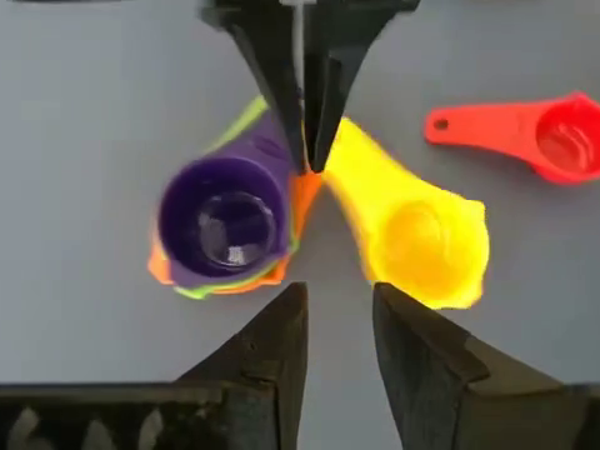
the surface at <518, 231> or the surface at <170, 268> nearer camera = The surface at <170, 268>
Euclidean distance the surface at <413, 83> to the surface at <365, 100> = 4.2 centimetres
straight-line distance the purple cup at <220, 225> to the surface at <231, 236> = 1.0 centimetres
